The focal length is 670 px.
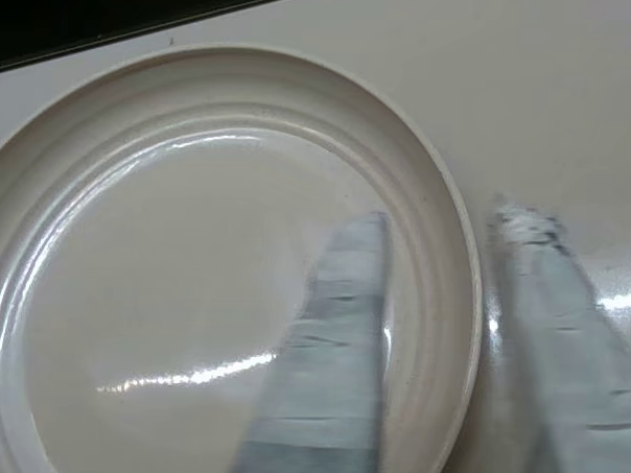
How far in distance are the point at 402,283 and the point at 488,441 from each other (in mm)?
59

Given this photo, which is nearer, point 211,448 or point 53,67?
point 211,448

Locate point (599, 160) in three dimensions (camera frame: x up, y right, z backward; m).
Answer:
(0.027, 0.101, -0.232)

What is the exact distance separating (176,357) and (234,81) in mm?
105

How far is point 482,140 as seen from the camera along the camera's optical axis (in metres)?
0.25

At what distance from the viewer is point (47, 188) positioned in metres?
0.27

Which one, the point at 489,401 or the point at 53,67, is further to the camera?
the point at 53,67

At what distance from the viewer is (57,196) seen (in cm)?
26.9

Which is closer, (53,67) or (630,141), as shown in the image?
(630,141)

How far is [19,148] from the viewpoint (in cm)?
26.8

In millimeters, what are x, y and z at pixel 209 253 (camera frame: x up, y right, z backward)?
(-6, -38, -253)

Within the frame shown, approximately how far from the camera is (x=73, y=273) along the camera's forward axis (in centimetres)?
26.2

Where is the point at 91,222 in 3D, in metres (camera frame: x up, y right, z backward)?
(0.005, -0.083, -0.266)

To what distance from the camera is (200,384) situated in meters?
0.24

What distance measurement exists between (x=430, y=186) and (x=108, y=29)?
0.17 metres

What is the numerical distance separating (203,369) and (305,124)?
0.10m

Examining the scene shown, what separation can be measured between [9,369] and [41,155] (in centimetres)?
8.1

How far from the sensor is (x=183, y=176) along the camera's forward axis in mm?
264

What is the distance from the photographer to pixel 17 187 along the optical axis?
26.9 centimetres

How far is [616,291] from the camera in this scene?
214 millimetres

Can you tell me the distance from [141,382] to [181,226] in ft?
0.19
